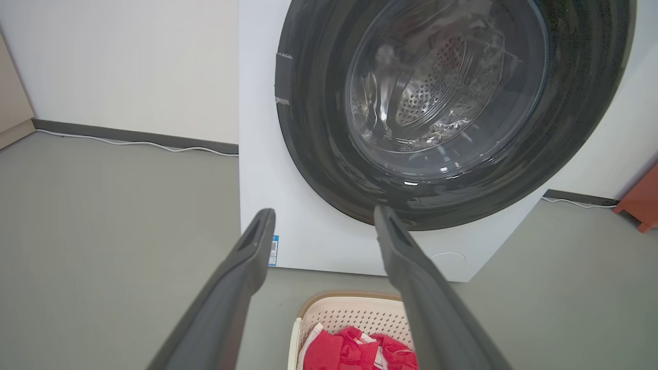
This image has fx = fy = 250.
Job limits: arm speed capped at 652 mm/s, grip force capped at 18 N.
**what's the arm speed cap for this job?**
652 mm/s

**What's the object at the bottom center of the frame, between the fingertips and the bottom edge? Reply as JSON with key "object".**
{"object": "laundry basket"}

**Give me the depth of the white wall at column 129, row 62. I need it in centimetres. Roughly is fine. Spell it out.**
Eighty-seven centimetres

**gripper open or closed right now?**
The gripper is open.

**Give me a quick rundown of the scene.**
A white front-load washer with a big dark round door stands on a grey floor against a white wall. Below it there's a light basket holding red and white fabric. Two grey gripper fingers reach in from the bottom of the view.

